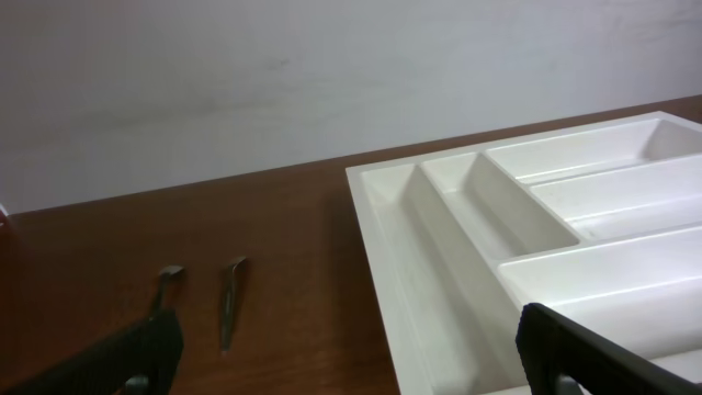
- How much do the fingers need to go left or right to get in line with the white cutlery tray located at column 550, row 218, in cm?
- The TCP must translate sideways to align with the white cutlery tray located at column 550, row 218, by 17.8 cm right.
- How far must I push the gripper forward so the fingertips line up with the white cutlery tray located at column 550, row 218, in cm?
- Ignoring sideways offset, the white cutlery tray located at column 550, row 218 is ahead of the fingertips along the gripper's axis by 20.8 cm.
